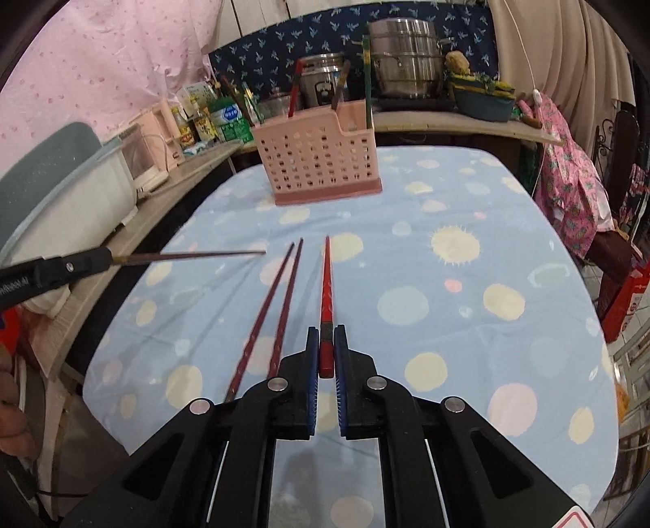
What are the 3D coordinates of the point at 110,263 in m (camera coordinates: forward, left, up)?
(0.135, 0.160, 0.007)

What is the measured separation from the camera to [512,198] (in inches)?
12.45

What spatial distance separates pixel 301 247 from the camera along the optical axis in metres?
0.327

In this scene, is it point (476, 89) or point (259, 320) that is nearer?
point (259, 320)

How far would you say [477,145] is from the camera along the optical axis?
0.651 meters

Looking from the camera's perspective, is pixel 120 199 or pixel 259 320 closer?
pixel 259 320

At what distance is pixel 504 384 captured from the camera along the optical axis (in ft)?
0.499

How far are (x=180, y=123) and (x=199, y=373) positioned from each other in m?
1.129

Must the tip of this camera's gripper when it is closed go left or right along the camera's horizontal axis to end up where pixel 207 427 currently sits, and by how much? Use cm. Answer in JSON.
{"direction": "left", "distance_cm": 3.4}

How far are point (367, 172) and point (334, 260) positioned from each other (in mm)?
171

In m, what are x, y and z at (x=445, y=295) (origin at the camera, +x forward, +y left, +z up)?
(0.228, -0.117, -0.022)

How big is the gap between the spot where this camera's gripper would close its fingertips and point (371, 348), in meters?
0.093

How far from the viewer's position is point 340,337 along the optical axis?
10.7 centimetres

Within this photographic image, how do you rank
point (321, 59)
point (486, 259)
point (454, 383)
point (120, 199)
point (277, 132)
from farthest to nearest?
1. point (321, 59)
2. point (120, 199)
3. point (277, 132)
4. point (486, 259)
5. point (454, 383)

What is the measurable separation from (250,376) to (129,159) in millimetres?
813

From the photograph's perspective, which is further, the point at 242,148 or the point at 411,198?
the point at 242,148

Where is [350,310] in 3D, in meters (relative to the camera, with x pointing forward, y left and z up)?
(0.243, -0.023, -0.037)

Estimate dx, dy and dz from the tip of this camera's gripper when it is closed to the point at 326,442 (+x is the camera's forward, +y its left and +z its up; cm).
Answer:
(3.0, 0.2, -9.1)

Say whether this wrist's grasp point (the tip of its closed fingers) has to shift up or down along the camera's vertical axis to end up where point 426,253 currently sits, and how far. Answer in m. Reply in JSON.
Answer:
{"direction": "up", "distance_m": 0.059}

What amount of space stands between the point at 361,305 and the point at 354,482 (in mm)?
163

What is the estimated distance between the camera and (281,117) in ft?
1.178

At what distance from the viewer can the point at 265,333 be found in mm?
244

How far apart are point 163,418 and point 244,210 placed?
14.85 inches

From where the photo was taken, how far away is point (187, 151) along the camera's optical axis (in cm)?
83.0

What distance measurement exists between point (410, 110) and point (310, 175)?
2.080 feet

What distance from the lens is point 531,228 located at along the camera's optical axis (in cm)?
26.1

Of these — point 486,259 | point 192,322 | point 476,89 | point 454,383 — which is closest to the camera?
point 454,383
